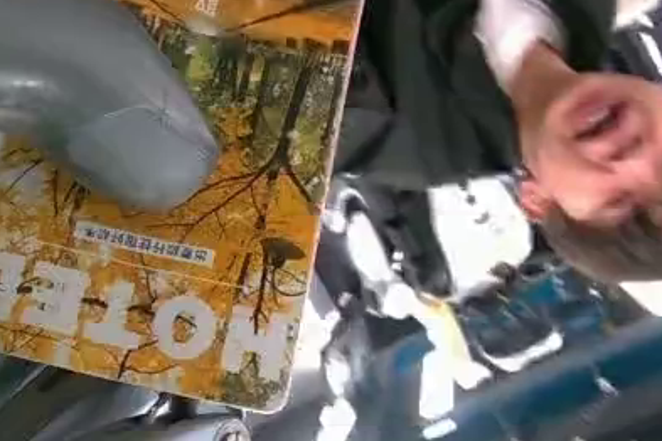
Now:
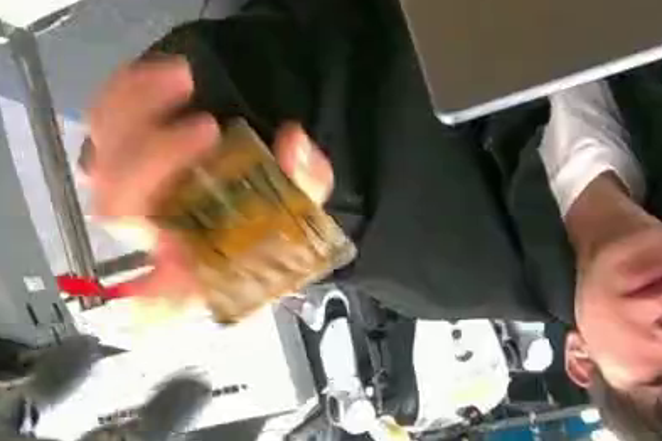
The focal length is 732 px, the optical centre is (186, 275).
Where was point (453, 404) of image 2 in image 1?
[484, 267]
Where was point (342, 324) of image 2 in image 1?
[362, 218]
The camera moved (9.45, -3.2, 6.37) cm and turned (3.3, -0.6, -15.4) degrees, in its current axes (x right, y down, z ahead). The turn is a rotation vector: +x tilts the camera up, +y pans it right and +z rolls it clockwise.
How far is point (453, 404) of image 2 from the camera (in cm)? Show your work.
Match in image 1: (484, 267)
Lens distortion: small
With the camera's turn undone = (484, 267) rotated by (-3.3, 0.6, 15.4) degrees = (480, 390)
Shift in x = 480 − 453 = 27 px
Pixels from centre = 480 − 186 = 294 px
Depth = (focal length × move right − pixels from centre × move ahead) ÷ shift = (732 × 9.45 − 294 × 6.37) ÷ 27 = (6917.4 − 1872.78) ÷ 27 = 5044.62 ÷ 27 = 186.8 cm
